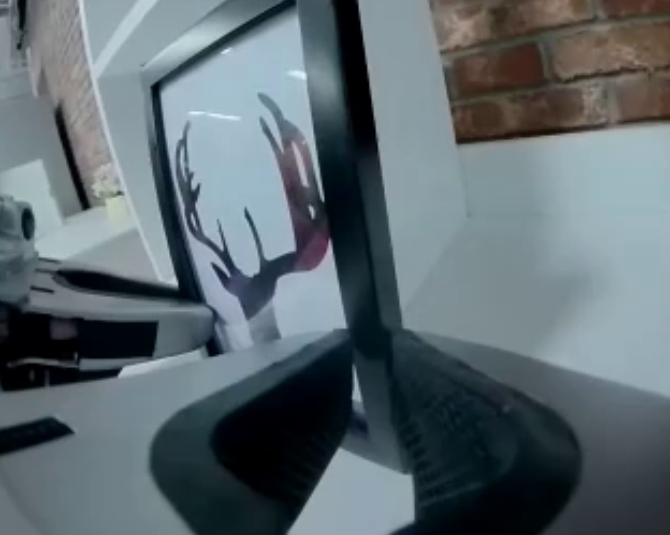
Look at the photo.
**Question:** I want to know how far the spot at pixel x=424, y=183 is from the camera. Answer in a sentence.
**Answer:** The distance from the camera to the spot at pixel x=424, y=183 is 0.244 meters.

**Question:** Quick one: the spot at pixel x=580, y=246 or the spot at pixel x=486, y=162, which is farther out from the camera? Answer in a sentence.
**Answer:** Ranking the spot at pixel x=486, y=162 and the spot at pixel x=580, y=246 by depth, the farther comes out as the spot at pixel x=486, y=162.

**Question:** Say the depth of the spot at pixel x=132, y=241. Answer in a sentence.
**Answer:** From the viewpoint of this photo, the spot at pixel x=132, y=241 is 0.858 meters away.

